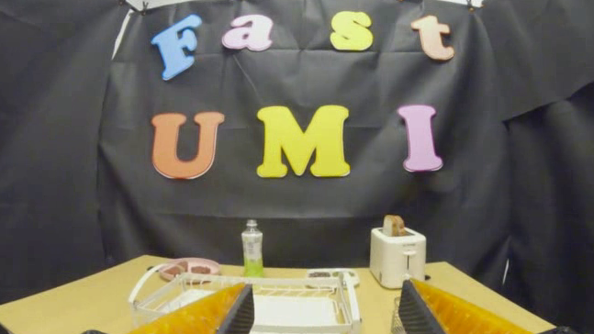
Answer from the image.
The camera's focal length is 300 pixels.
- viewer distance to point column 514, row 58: 878 mm
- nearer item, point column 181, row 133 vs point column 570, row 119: point column 570, row 119
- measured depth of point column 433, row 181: 1081 mm
